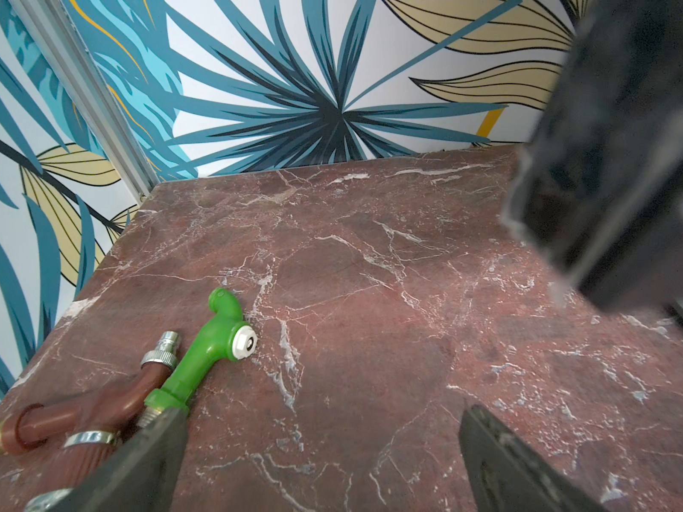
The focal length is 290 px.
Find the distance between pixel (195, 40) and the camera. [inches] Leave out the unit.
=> 13.0
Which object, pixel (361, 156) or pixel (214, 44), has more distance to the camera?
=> pixel (361, 156)
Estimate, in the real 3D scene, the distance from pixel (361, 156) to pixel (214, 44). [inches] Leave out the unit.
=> 9.1
